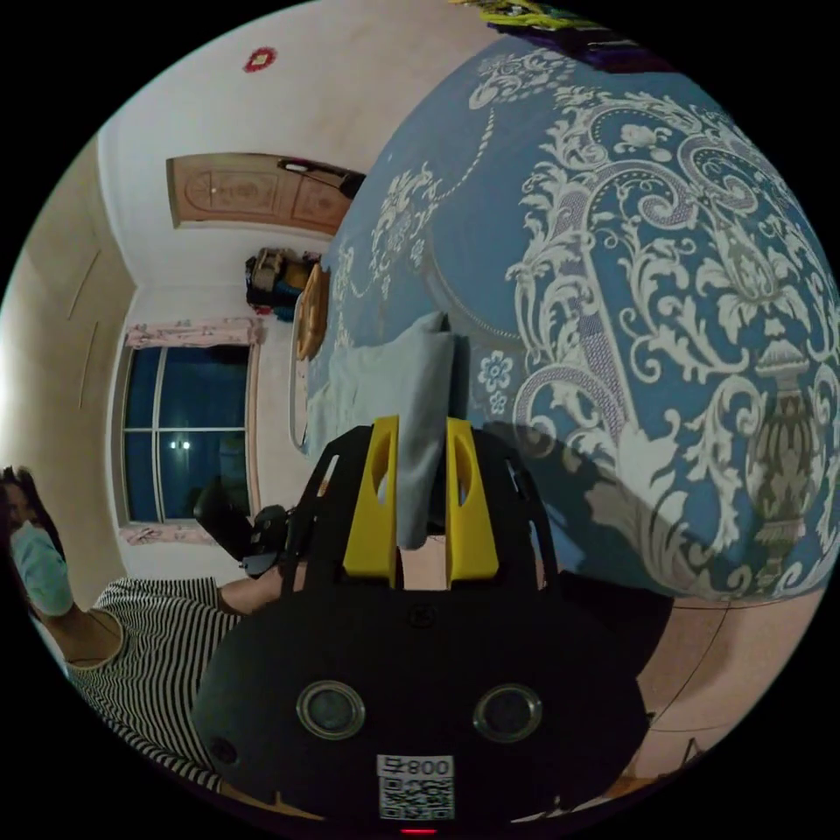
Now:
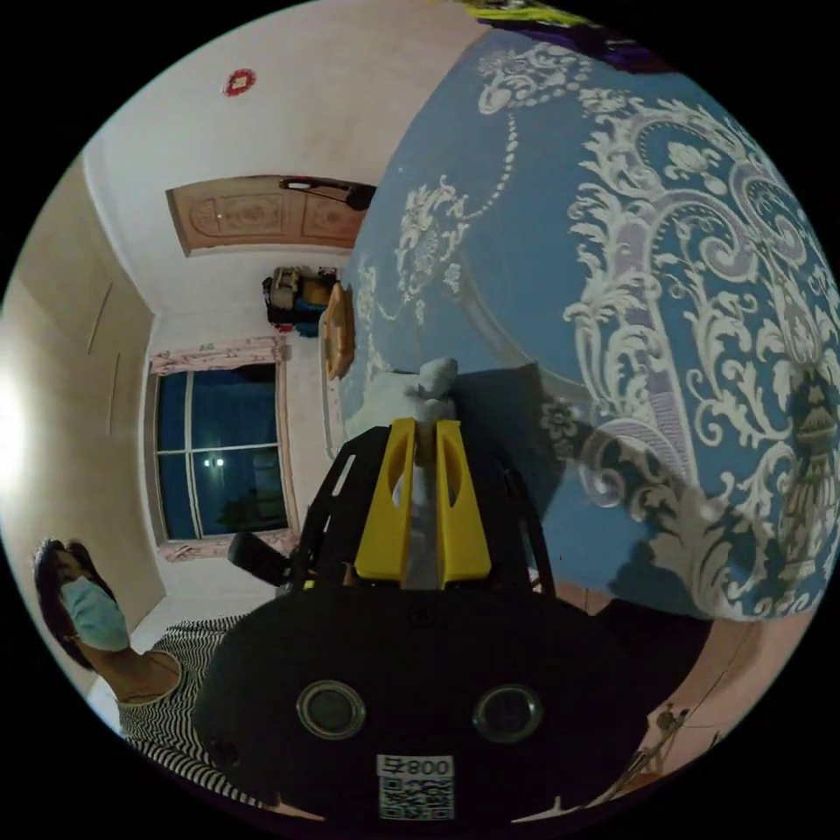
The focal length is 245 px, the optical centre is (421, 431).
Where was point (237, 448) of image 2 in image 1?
[204, 430]
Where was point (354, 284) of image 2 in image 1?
[333, 266]
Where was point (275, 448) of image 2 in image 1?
[242, 434]
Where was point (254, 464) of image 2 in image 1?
[220, 450]
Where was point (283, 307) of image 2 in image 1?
[264, 288]
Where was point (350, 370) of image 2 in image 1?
[319, 351]
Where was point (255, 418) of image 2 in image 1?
[225, 401]
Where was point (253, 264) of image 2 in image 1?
[239, 242]
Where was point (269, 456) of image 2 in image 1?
[235, 443]
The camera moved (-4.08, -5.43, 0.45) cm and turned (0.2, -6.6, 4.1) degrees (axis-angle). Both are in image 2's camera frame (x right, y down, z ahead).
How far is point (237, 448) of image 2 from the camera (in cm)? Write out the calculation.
Match in image 1: (204, 430)
Lens distortion: too large to triangulate
Depth ≈ 318.8 cm
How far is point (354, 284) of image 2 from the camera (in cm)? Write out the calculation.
Match in image 1: (333, 266)
Lens distortion: too large to triangulate
Depth ≈ 96.3 cm
